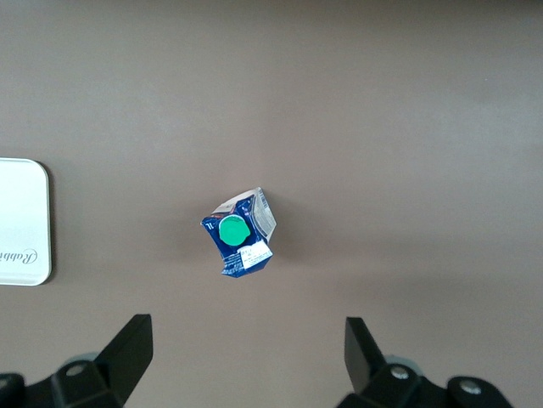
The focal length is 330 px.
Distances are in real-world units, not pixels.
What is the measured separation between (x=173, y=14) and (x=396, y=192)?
0.468 metres

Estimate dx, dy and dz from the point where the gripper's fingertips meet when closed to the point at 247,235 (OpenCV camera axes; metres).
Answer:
(-0.020, -0.025, 0.226)

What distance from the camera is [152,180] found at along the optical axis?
0.559 m

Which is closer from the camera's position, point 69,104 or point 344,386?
point 69,104

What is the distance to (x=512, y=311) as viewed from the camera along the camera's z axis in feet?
1.895

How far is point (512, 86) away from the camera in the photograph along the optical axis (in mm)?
531

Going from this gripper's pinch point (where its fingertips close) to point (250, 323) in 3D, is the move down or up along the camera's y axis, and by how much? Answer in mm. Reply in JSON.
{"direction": "down", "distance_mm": 152}

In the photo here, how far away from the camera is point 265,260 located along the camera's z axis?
40.1 cm

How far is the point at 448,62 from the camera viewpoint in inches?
20.78

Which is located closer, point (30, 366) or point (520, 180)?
point (520, 180)

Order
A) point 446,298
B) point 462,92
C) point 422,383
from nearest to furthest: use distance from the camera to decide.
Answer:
point 422,383
point 462,92
point 446,298

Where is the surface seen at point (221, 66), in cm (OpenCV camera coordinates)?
(-8.6, -22.6, 53.4)

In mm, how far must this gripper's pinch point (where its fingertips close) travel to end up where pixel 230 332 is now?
464

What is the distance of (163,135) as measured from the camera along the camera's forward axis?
1.801 ft

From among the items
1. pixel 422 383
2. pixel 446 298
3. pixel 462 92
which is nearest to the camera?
pixel 422 383

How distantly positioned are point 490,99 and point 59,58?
2.338ft

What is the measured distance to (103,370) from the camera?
0.114 m

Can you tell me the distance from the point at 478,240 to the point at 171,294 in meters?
0.546

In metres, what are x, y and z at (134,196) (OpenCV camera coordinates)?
(-0.239, -0.015, 0.563)

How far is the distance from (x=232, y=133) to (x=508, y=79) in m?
0.460

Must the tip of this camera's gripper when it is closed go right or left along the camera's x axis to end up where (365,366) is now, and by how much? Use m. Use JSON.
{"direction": "right", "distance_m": 0.043}

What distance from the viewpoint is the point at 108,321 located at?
59.2 cm

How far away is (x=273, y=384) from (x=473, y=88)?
618 millimetres

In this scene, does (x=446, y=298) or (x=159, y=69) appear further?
(x=446, y=298)

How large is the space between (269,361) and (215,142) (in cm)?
40.3

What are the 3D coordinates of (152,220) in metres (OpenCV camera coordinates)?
(-0.210, 0.026, 0.567)

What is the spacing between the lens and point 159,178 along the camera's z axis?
55.8 centimetres
